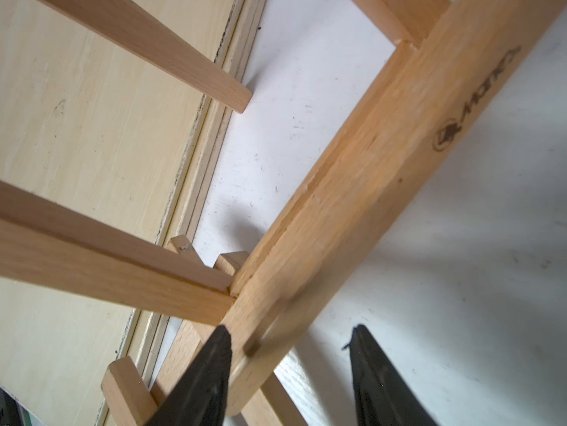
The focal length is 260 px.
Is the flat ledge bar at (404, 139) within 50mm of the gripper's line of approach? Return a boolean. false
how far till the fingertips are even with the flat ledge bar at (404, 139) 0.023m along the approach axis.
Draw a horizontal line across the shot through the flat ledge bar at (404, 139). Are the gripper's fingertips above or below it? The gripper's fingertips appear below the flat ledge bar at (404, 139) in the shot.
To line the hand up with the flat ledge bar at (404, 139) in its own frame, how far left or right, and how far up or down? Shift 0.037m to the right and 0.062m up.
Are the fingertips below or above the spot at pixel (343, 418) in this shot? The fingertips appear above the spot at pixel (343, 418) in the shot.
